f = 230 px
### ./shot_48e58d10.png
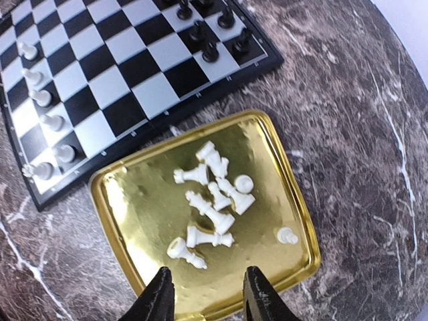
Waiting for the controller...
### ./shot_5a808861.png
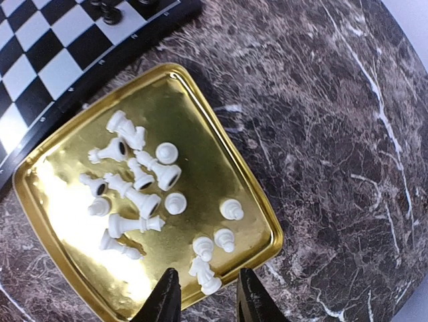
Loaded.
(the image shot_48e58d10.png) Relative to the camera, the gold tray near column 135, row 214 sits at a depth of 19.8 cm.
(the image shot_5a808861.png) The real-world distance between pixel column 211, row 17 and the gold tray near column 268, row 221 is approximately 18.1 cm.
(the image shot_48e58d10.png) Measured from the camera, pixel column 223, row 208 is 19.7 cm away.
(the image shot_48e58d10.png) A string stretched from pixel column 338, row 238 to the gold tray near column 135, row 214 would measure 21.1 cm.
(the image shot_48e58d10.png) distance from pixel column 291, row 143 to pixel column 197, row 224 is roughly 11.7 cm
